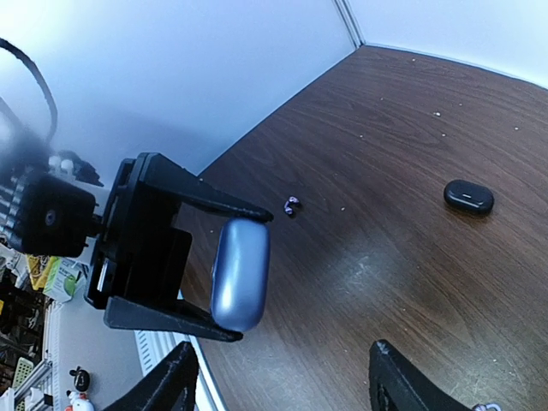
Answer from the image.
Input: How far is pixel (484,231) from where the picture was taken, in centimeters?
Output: Its depth is about 28.2 cm.
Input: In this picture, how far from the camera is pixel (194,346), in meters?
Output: Roughly 0.385 m from the viewpoint.
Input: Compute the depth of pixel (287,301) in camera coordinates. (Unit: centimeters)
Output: The camera is 36.3 cm from pixel (287,301).
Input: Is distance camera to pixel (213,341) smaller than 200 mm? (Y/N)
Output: N
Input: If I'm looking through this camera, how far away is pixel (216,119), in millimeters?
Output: About 690 mm.
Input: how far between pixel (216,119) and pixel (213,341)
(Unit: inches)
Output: That's roughly 20.3 in.
